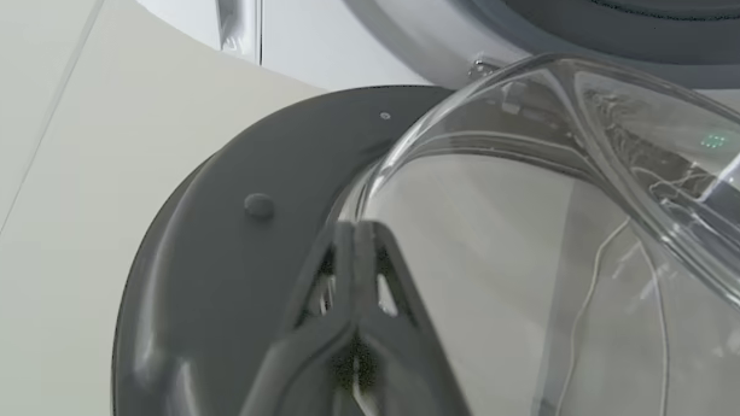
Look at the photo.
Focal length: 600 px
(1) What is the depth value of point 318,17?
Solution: 45.9 centimetres
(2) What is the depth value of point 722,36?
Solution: 45.4 centimetres
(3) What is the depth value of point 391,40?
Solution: 47.7 centimetres
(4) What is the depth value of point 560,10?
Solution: 47.8 centimetres
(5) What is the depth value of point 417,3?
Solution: 44.1 centimetres
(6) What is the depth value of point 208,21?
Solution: 48.6 centimetres
